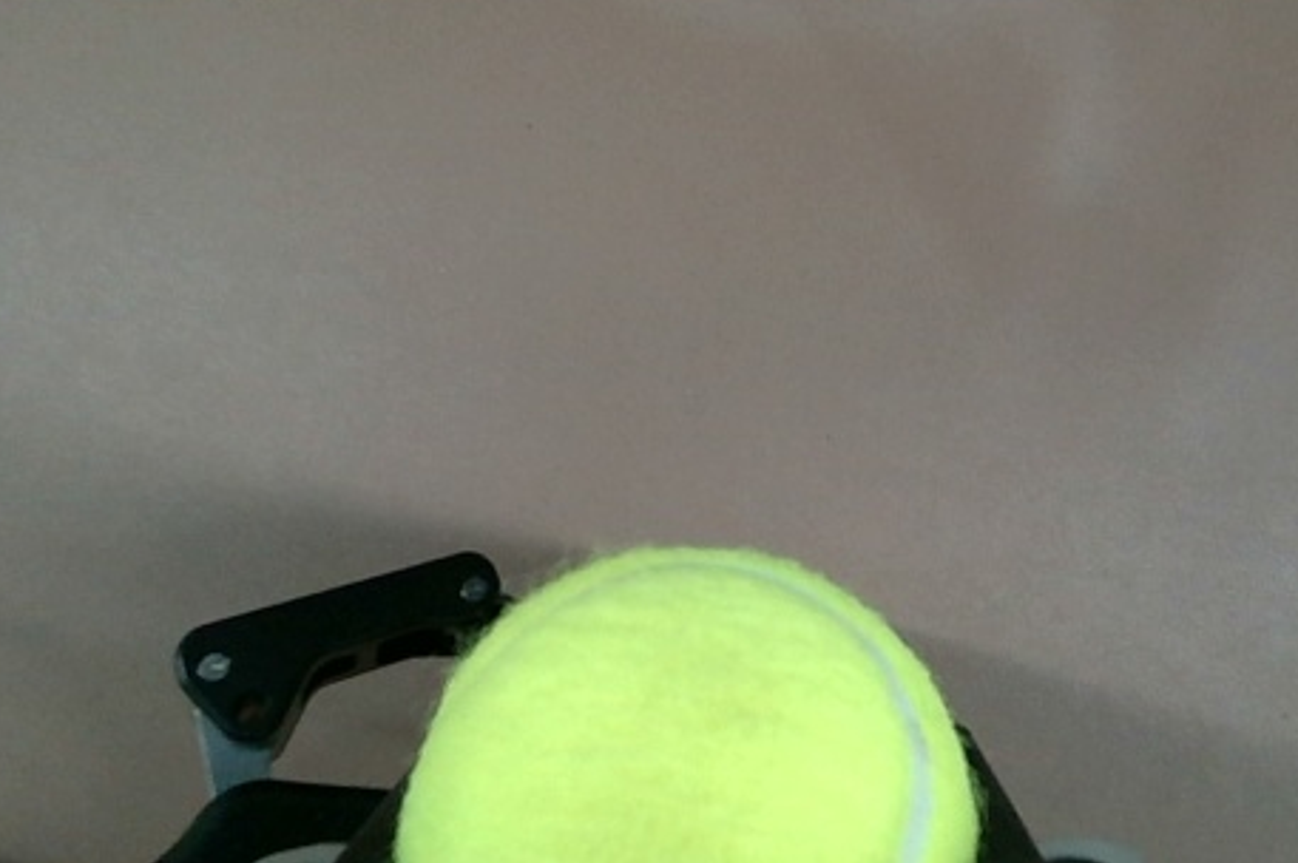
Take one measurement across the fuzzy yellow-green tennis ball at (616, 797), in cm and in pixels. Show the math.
True size ≈ 6.4 cm
Edges: (404, 797), (975, 797)
Size in the image = 975 − 404 = 571 px
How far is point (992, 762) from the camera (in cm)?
37.3
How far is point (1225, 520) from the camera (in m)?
0.389
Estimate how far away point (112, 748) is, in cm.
36.2
